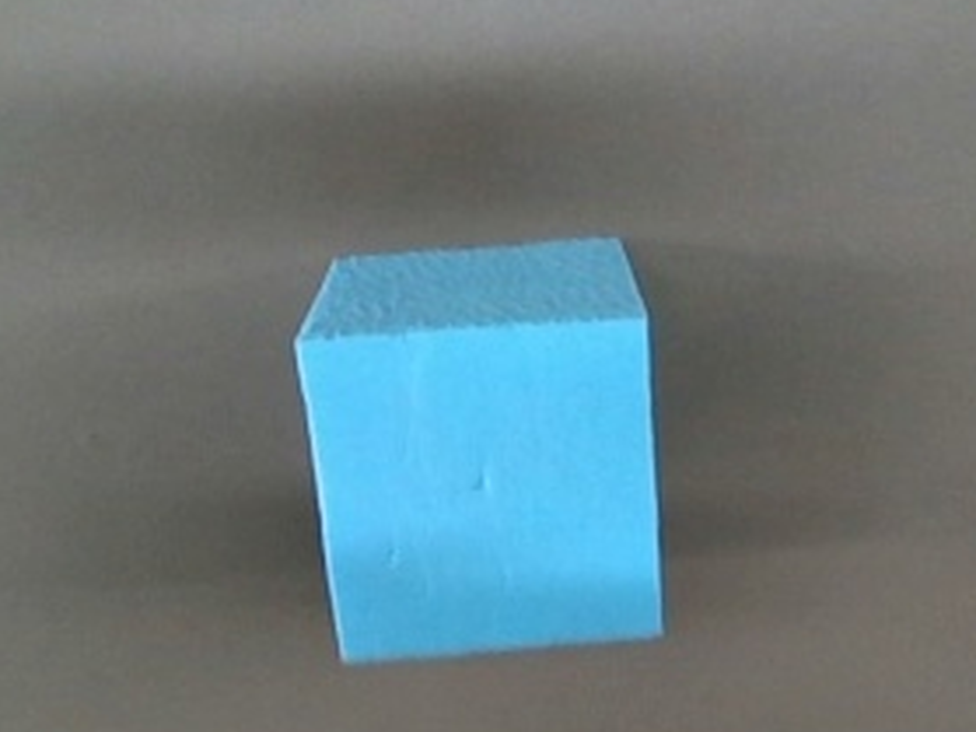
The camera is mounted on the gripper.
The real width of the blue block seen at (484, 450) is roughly 6.0 cm.
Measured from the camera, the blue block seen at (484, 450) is 23.8 cm away.
